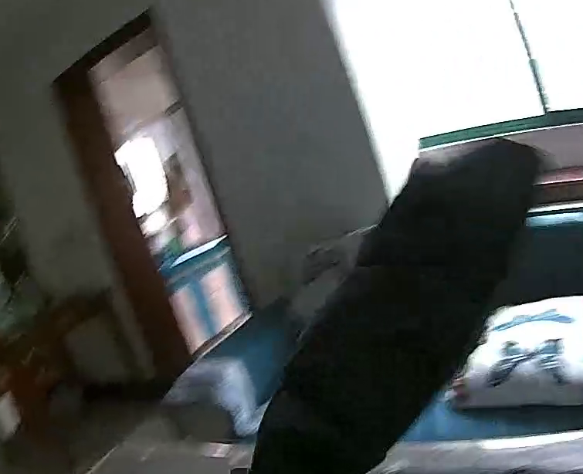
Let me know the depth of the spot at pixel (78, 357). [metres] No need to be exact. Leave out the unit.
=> 2.49
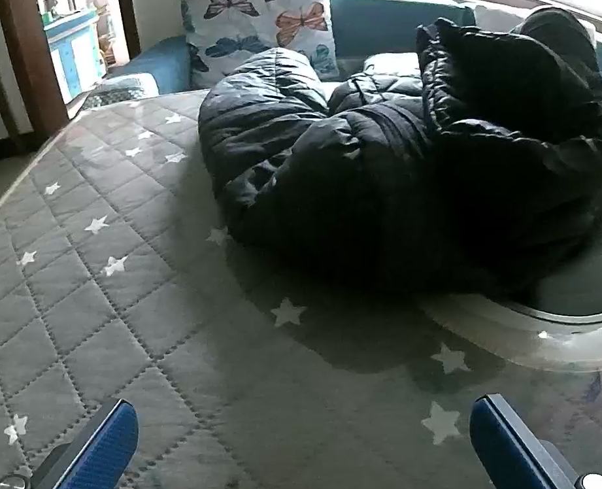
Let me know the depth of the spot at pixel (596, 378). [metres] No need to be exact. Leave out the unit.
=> 0.23
